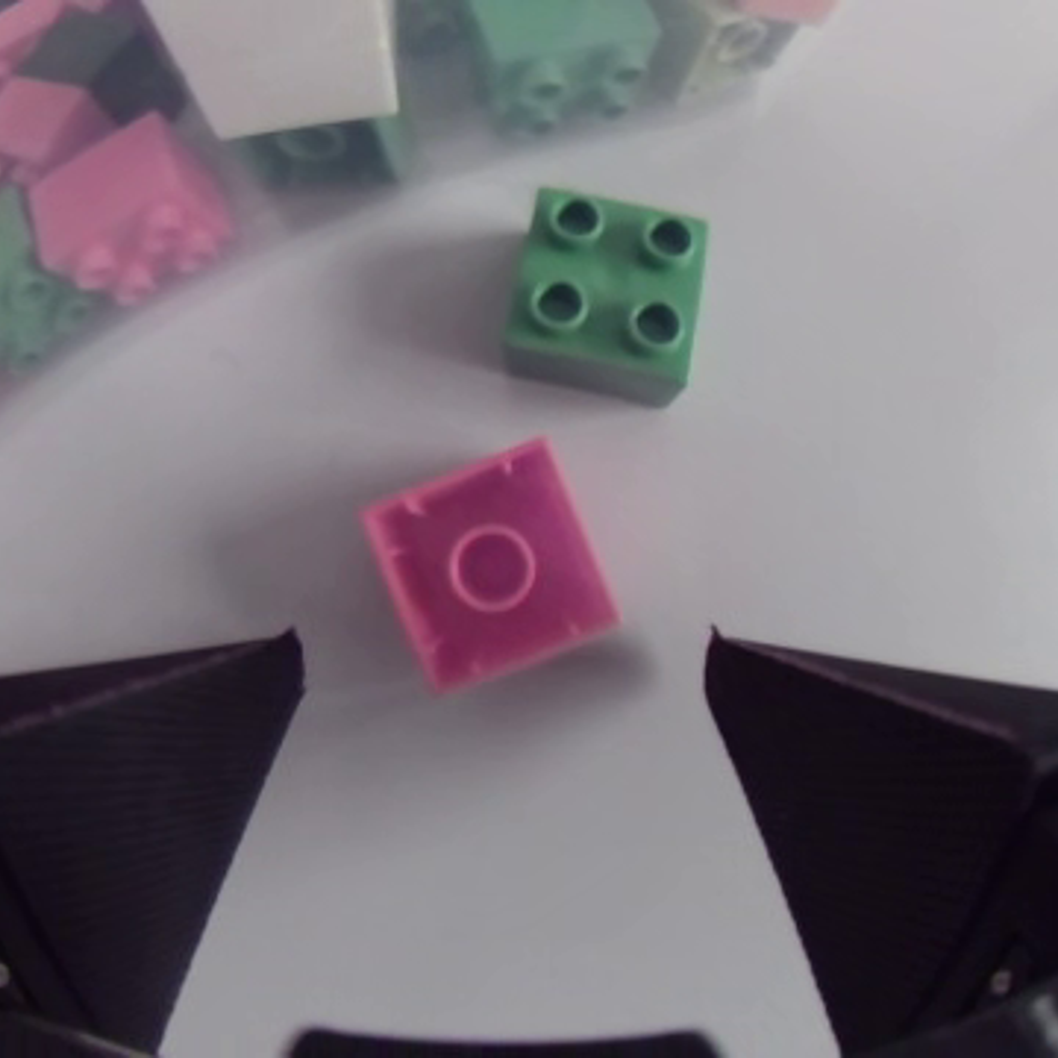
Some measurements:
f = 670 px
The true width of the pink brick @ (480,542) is 1.2 inches.
